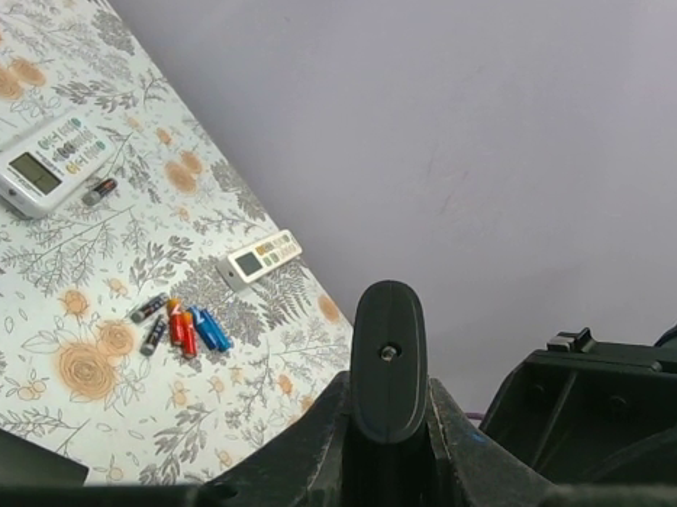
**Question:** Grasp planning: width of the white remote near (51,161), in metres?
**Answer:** Around 0.054 m.

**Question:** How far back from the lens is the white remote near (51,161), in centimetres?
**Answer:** Around 43.8 cm.

